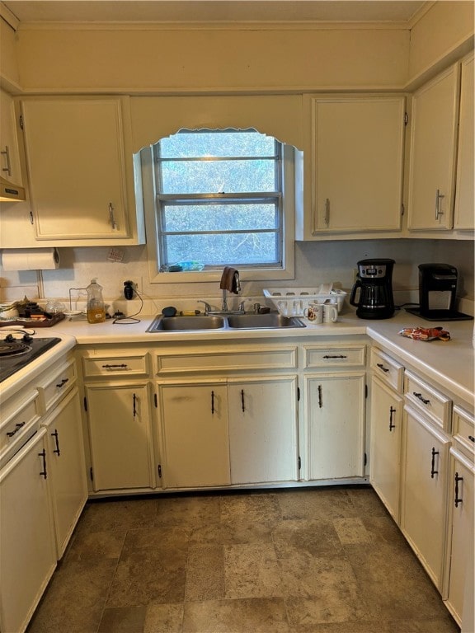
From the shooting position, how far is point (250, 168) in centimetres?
287

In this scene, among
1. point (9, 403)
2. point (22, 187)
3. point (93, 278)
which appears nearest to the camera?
point (9, 403)

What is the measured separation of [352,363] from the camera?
94.0 inches

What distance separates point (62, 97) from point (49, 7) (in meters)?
0.40

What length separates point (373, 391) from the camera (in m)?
2.37

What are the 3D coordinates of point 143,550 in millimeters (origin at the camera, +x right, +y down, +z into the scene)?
(-443, 1097, 2092)

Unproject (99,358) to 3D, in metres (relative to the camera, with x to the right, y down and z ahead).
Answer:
(-0.71, 0.21, 2.30)

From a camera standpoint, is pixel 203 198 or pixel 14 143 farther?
pixel 203 198

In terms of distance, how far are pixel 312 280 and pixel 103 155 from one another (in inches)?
57.4

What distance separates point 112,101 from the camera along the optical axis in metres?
2.42

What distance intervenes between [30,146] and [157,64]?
823 millimetres

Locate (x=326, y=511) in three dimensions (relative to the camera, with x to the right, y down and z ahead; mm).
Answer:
(465, 1023, 2338)

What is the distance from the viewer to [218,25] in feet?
7.82

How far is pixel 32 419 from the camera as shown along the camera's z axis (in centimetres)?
173

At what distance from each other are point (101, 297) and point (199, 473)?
1200 millimetres

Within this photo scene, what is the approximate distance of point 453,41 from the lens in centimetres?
201

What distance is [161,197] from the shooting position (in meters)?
2.83

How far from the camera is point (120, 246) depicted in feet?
8.82

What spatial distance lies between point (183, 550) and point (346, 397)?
112 cm

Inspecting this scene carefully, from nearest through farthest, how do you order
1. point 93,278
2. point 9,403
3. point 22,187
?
point 9,403 → point 22,187 → point 93,278

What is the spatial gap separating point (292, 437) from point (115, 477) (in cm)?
98

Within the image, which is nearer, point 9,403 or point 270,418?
point 9,403
